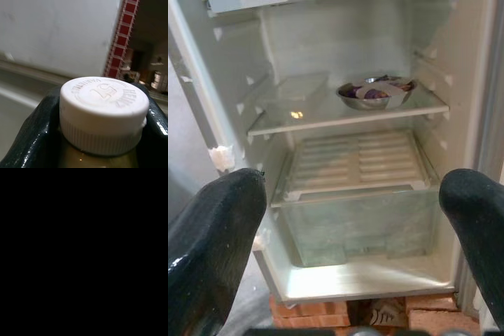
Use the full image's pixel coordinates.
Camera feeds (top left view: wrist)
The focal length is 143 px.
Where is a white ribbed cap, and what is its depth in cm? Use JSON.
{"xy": [104, 102], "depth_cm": 6.0}
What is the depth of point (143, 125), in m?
0.06
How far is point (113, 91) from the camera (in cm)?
6.7
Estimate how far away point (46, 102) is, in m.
0.07
